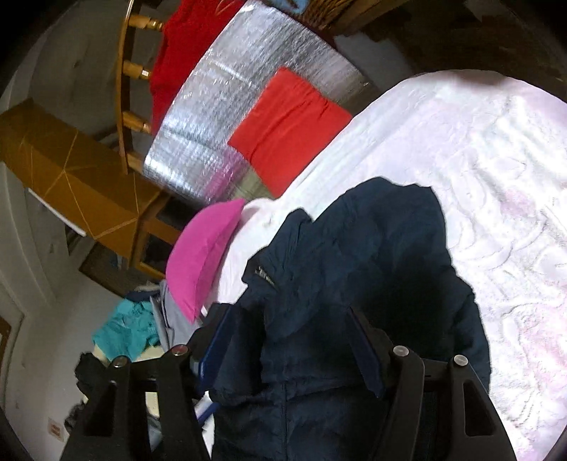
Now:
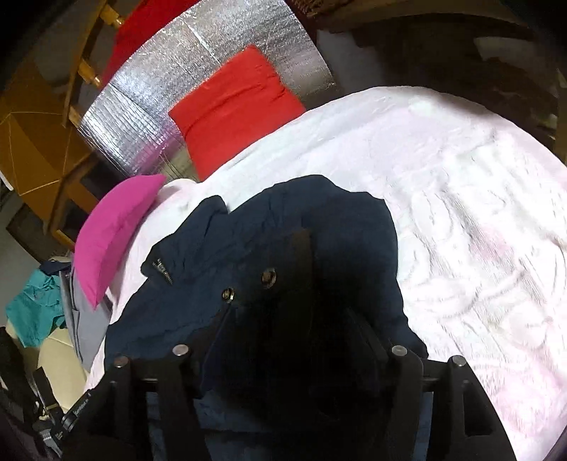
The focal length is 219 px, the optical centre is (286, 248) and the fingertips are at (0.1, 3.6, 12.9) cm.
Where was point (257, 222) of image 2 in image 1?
[339, 223]
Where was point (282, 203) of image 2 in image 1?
[355, 205]
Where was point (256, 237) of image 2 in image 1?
[340, 233]
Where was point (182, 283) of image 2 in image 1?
[284, 282]
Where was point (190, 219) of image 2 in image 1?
[282, 231]
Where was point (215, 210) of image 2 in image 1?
[302, 220]
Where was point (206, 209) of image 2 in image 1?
[293, 220]
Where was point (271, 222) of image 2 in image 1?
[349, 221]
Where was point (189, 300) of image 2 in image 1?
[294, 292]
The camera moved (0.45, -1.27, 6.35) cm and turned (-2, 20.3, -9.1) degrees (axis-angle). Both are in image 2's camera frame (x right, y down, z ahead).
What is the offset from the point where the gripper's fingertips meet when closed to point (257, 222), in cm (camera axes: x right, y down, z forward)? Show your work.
Same point in image 1: (339, 223)
Lens distortion: small
Corrected for the turn = (339, 223) rotated by (2, -20.3, 9.1) degrees = (264, 218)
Shift in x = 264 - 257 = 7 px, too small to triangulate
Depth by eye ≈ 22.4 cm
Right of the camera = (x - centre x) × depth / focal length = (257 - 286) × 22.4 / 219 = -3.0 cm
Down from the camera = (y - centre y) × depth / focal length = (222 - 248) × 22.4 / 219 = -2.7 cm
From the fingertips = (right, down, depth) - fingertips = (-3.0, -2.7, 22.4) - (0.1, 3.6, 12.9) = (-3.1, -6.3, 9.5) cm
If I closed now, would that point be between the fingertips? no
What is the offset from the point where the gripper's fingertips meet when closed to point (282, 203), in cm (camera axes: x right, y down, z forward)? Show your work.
Same point in image 1: (355, 205)
Lens distortion: small
Corrected for the turn = (355, 205) rotated by (2, -20.3, 9.1) degrees = (282, 204)
Shift in y = 204 - 203 = 1 px, too small to triangulate
Depth by eye ≈ 21.4 cm
Right of the camera = (x - centre x) × depth / focal length = (282 - 286) × 21.4 / 219 = -0.4 cm
Down from the camera = (y - centre y) × depth / focal length = (203 - 248) × 21.4 / 219 = -4.4 cm
From the fingertips = (right, down, depth) - fingertips = (-0.4, -4.4, 21.4) - (0.1, 3.6, 12.9) = (-0.5, -8.0, 8.5) cm
If I closed now, would that point be between the fingertips? no
